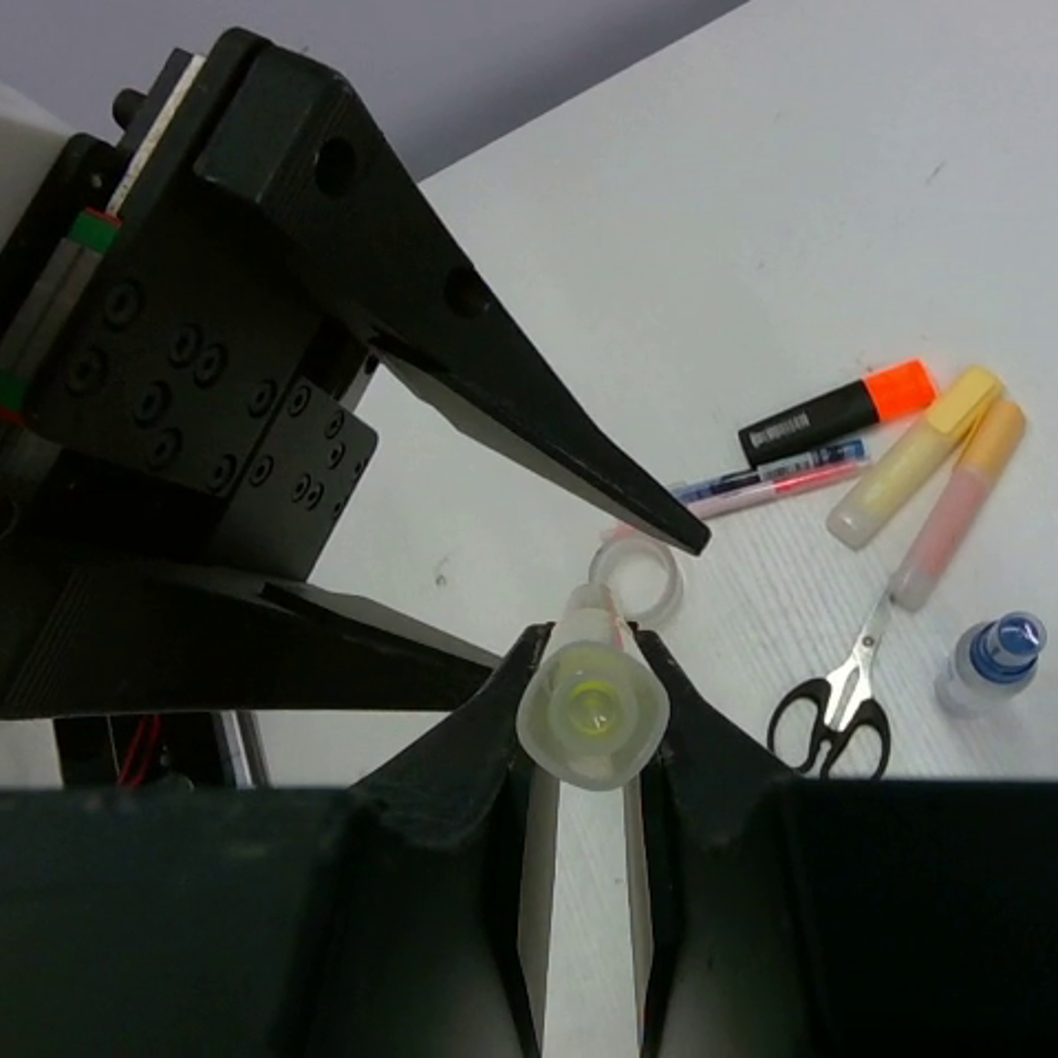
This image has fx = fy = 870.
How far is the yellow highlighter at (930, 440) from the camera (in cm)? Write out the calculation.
Physical span ~ 11.7 cm
Edges: (837, 538), (993, 375)
Span in pixels = sqrt((993 - 837)**2 + (538 - 375)**2) = 226 px
Depth = focal length * physical span / span in pixels = 870 * 11.7 / 226 = 45.0 cm
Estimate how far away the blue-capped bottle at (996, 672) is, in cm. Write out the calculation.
Physical span ~ 3.2 cm
Edges: (970, 628), (1011, 696)
Span in pixels = sqrt((1011 - 970)**2 + (696 - 628)**2) = 79 px
Depth = focal length * physical span / span in pixels = 870 * 3.2 / 79 = 35.2 cm
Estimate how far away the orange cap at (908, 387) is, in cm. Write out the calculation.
Physical span ~ 3.2 cm
Edges: (873, 401), (931, 379)
Span in pixels = sqrt((931 - 873)**2 + (401 - 379)**2) = 62 px
Depth = focal length * physical span / span in pixels = 870 * 3.2 / 62 = 44.9 cm
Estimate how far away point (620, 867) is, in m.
0.44
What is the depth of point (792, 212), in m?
0.53
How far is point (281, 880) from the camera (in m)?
0.03
